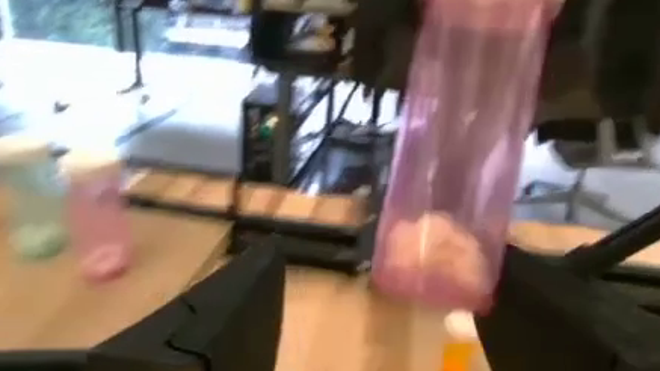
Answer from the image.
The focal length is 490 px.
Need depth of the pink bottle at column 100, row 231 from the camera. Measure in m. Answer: Roughly 0.234 m
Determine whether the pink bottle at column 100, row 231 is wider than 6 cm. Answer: Nope
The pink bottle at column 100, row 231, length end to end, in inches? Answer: Roughly 2.5 in
